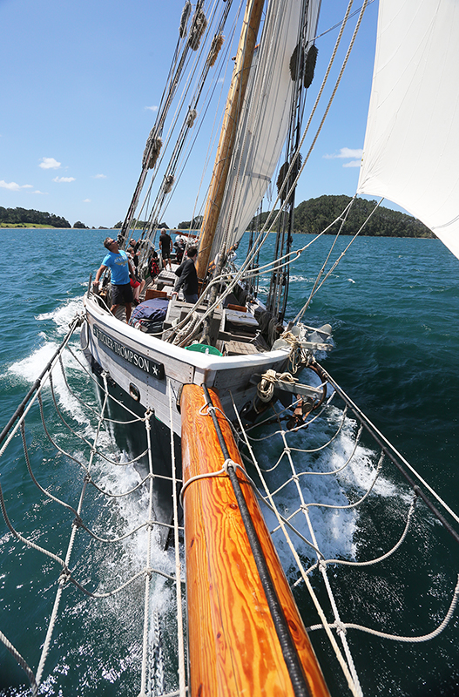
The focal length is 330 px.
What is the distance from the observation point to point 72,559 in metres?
4.33

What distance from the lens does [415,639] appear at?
1821 millimetres

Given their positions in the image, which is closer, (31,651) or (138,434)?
(31,651)

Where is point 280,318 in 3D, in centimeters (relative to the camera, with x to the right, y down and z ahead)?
(132, -79, 852)

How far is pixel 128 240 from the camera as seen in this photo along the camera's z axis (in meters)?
12.3

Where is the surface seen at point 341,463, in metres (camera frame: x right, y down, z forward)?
(2.10, 2.14, 6.08)

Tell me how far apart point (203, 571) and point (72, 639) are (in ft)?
11.3

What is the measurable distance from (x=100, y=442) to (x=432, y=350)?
10.2 m

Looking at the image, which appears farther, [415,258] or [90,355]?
[415,258]

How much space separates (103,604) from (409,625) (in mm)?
3497

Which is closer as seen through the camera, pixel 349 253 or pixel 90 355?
pixel 90 355

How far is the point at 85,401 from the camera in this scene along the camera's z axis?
7.87 m

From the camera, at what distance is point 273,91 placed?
7445 millimetres

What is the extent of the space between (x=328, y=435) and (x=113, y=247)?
5.65 meters

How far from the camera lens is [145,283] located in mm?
10422

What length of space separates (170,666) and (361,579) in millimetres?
2432

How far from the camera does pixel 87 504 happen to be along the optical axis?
515 centimetres

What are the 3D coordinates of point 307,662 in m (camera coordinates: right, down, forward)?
(0.24, 0.99, 1.03)

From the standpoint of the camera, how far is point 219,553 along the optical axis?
1.46 m

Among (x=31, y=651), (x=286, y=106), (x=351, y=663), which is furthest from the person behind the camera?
(x=286, y=106)

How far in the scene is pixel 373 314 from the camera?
1468cm

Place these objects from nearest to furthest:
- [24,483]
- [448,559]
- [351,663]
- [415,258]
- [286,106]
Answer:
[351,663] < [448,559] < [24,483] < [286,106] < [415,258]

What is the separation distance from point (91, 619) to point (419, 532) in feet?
14.5
